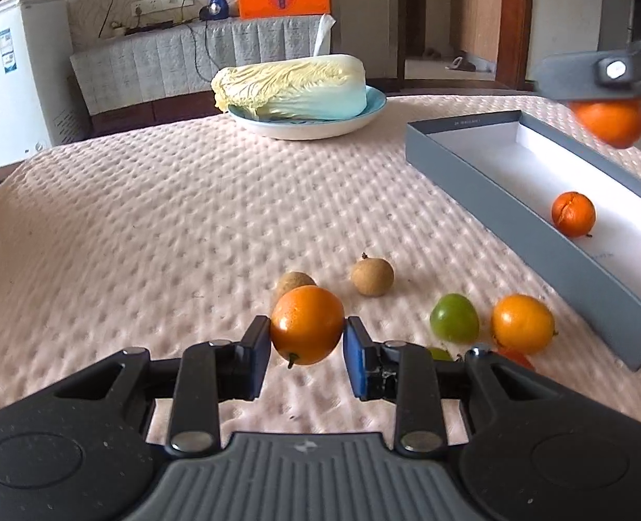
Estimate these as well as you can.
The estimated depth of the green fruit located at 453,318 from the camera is 20.2 centimeters.
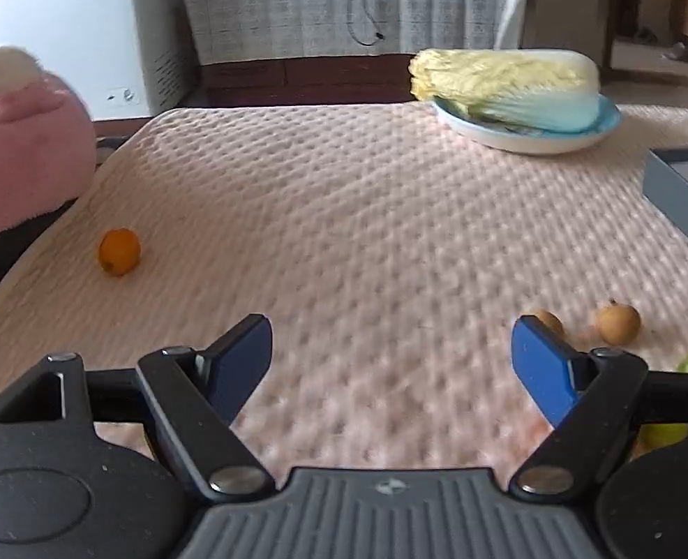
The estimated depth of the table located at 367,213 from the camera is 39.8 centimeters.
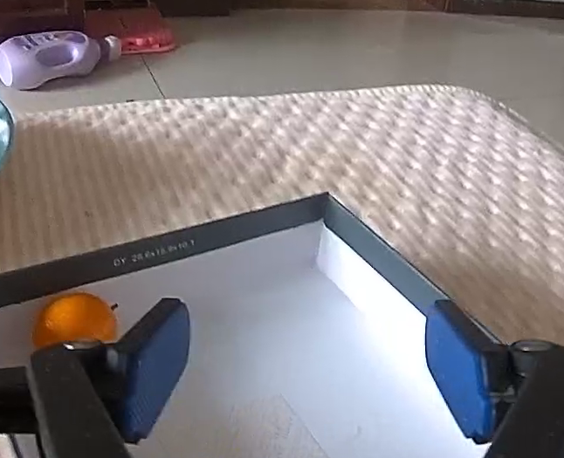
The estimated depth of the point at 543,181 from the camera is 43.6 centimeters.
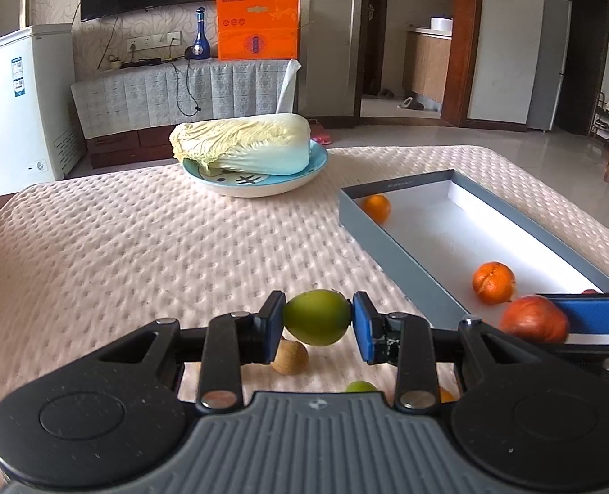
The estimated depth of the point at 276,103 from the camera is 163.2 centimeters.
